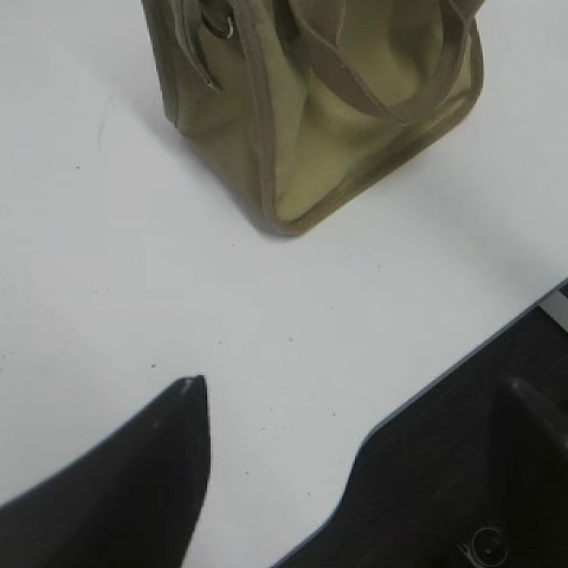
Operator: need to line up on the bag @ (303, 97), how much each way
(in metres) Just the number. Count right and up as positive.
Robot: (-0.027, 0.044)
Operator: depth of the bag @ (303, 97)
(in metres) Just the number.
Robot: 0.373
